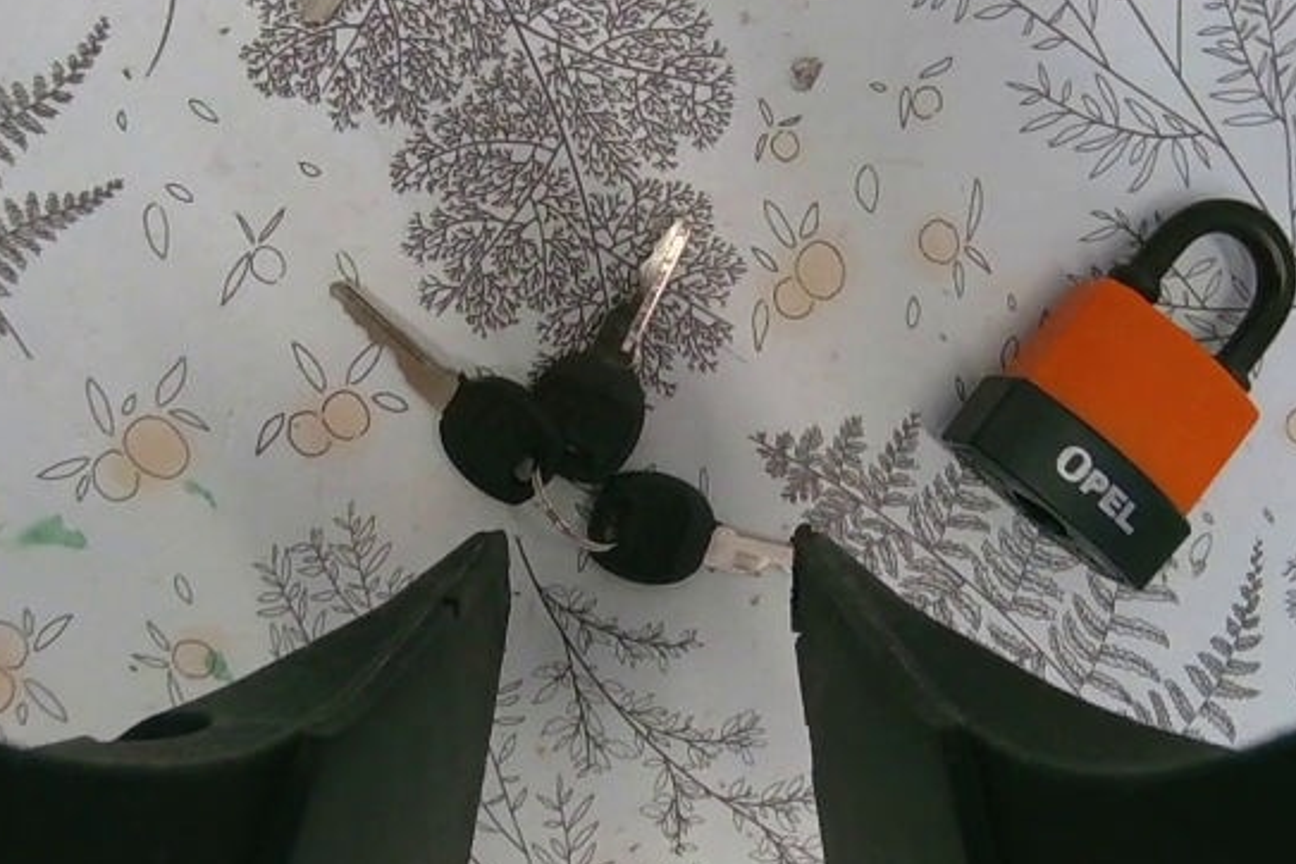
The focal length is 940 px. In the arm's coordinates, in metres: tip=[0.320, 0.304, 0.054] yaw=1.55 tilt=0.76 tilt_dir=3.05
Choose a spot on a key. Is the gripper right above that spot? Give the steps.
Key: at (659, 521)
Going straight down, the gripper lands at: (640, 511)
Offset right in the picture ~ 0.004 m
Offset up in the picture ~ -0.002 m
Picture right, in the arm's axes = (cos(yaw), sin(yaw)) = (cos(1.55), sin(1.55)) = (0.021, 1.000)
Picture up, in the arm's axes = (-sin(yaw), cos(yaw)) = (-1.000, 0.021)
Move = offset right * picture right + offset up * picture up = 0.004 * (0.021, 1.000) + (-0.002) * (-1.000, 0.021) = (0.002, 0.004) m
Goal = tip + move = (0.320, 0.304) + (0.002, 0.004) = (0.322, 0.308) m
Distance to move = sqrt(0.002**2 + 0.004**2) = 0.004 m
Lined up (within 0.02 m)? 0.004 < 0.02, so yes
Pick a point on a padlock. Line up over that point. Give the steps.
Padlock: at (1115, 418)
Going straight down, the gripper lands at: (640, 511)
Offset right in the picture ~ 0.085 m
Offset up in the picture ~ 0.019 m
Picture right, in the arm's axes = (cos(yaw), sin(yaw)) = (cos(1.55), sin(1.55)) = (0.021, 1.000)
Picture up, in the arm's axes = (-sin(yaw), cos(yaw)) = (-1.000, 0.021)
Move = offset right * picture right + offset up * picture up = 0.085 * (0.021, 1.000) + 0.019 * (-1.000, 0.021) = (-0.017, 0.085) m
Goal = tip + move = (0.320, 0.304) + (-0.017, 0.085) = (0.303, 0.389) m
Distance to move = sqrt((-0.017)**2 + 0.085**2) = 0.087 m
Already lined up (within 0.02 m)? 0.087 >= 0.02, so no
